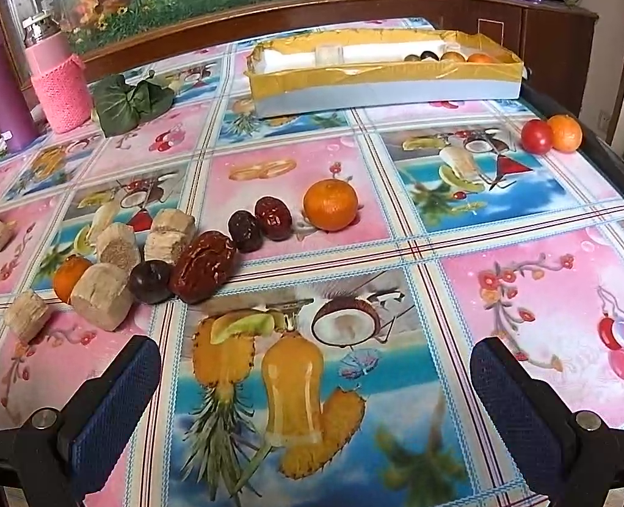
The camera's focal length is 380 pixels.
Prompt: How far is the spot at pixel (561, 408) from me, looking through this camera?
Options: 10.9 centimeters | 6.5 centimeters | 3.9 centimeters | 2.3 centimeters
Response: 6.5 centimeters

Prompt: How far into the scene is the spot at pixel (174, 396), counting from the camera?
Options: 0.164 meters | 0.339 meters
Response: 0.164 meters

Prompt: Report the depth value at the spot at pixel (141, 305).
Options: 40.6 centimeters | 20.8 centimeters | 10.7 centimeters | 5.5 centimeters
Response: 20.8 centimeters

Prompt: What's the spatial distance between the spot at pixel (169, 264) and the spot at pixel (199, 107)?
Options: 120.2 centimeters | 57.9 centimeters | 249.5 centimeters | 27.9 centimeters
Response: 27.9 centimeters

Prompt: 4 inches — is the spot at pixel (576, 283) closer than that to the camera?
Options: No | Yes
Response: No

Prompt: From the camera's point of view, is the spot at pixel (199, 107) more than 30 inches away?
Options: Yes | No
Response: No

